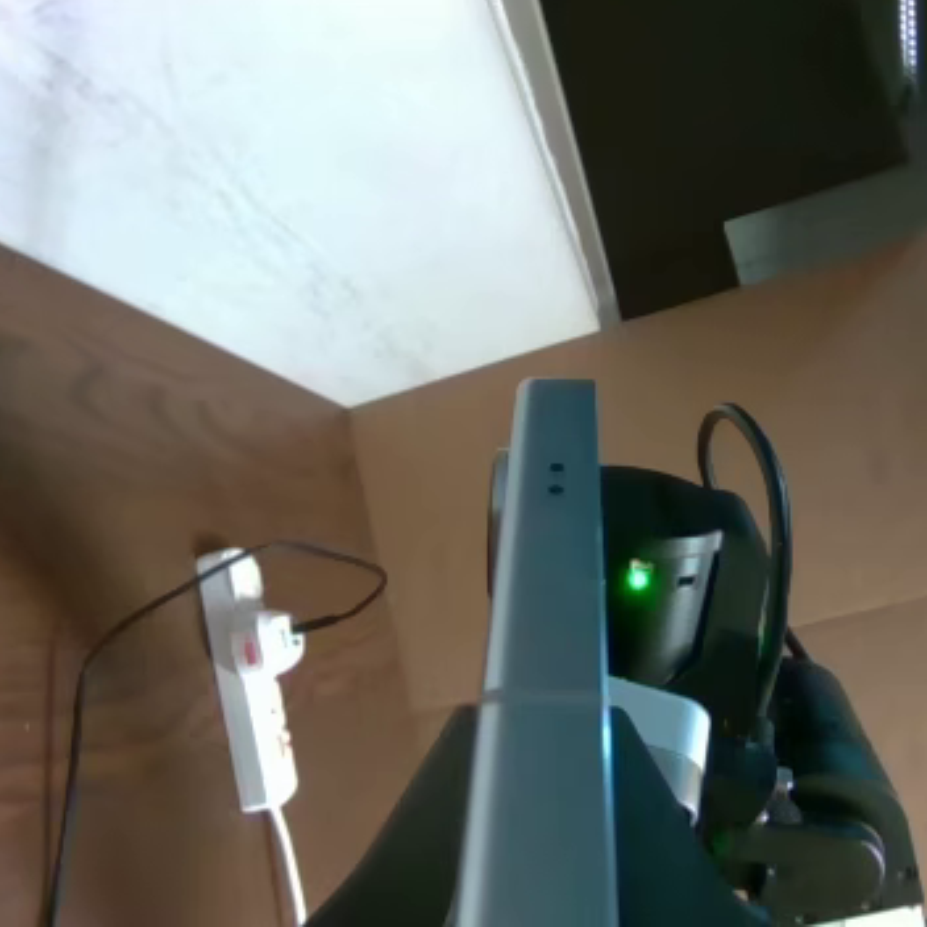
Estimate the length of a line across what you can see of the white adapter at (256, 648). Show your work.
True size ≈ 19.9 cm
Opposite edges: (239, 558), (286, 801)
Size in the image = √((286 - 239)² + (801 - 558)²) = 248 px
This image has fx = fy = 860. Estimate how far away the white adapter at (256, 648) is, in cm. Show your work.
Depth = focal length · true size / size in the image = 860 · 19.9 / 248 = 69.0 cm
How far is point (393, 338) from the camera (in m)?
0.93
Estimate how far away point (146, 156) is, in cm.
51.3
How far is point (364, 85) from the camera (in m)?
0.50
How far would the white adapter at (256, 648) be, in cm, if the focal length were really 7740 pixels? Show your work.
Depth = focal length · true size / size in the image = 7740 · 19.9 / 248 = 621.1 cm
